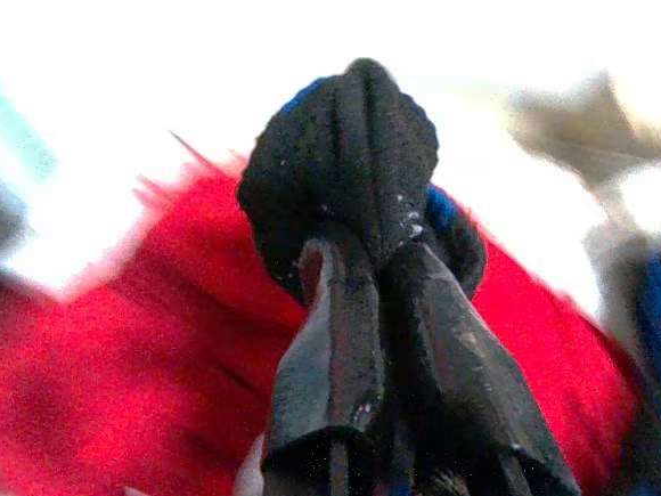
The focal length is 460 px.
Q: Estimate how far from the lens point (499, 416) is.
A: Looks like 5.6 cm.
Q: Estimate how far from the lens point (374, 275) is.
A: Looks like 8.2 cm.
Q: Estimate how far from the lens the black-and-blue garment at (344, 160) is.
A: Looks like 10.0 cm.
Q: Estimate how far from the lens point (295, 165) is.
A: Looks like 10.7 cm.
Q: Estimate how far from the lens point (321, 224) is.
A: Looks like 10.3 cm.
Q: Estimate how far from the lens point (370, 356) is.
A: Looks like 6.1 cm.
